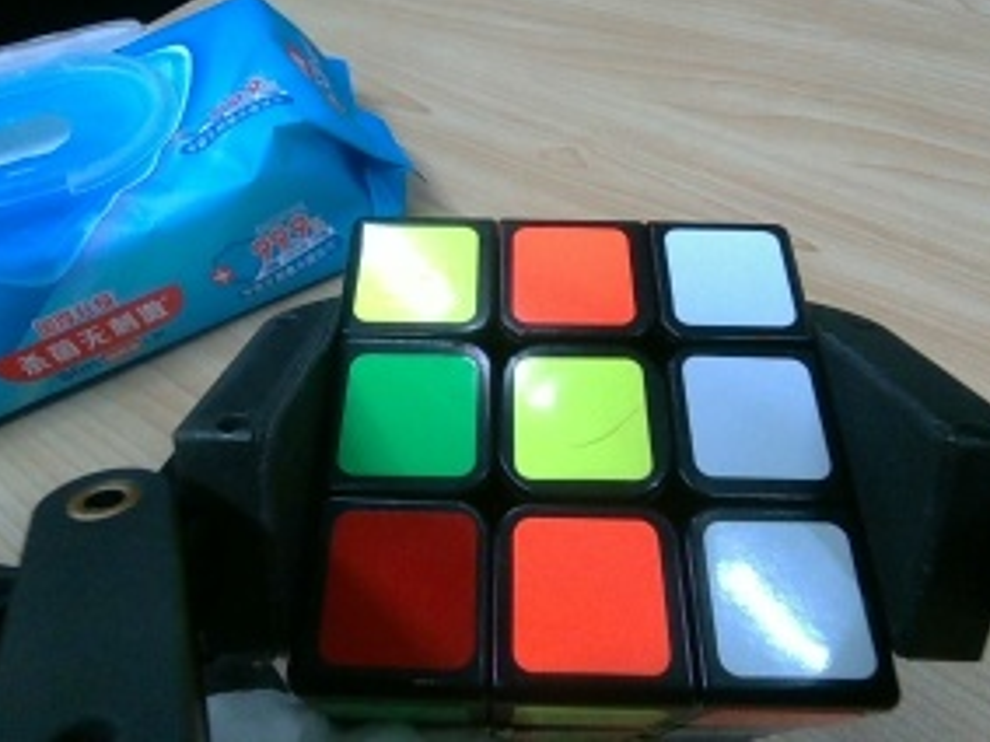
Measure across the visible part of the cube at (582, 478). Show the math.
True size ~ 4.9 cm
Endpoints: (326, 474), (847, 483)
Apparent size = sqrt((847 - 326)**2 + (483 - 474)**2) = 521 px
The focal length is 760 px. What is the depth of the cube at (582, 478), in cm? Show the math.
Depth = focal length * true size / apparent size = 760 * 4.9 / 521 = 7.1 cm
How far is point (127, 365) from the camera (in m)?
0.263
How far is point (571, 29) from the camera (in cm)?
36.8
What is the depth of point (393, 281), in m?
0.082
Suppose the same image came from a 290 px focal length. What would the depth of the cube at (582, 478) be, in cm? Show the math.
Depth = focal length * true size / apparent size = 290 * 4.9 / 521 = 2.7 cm
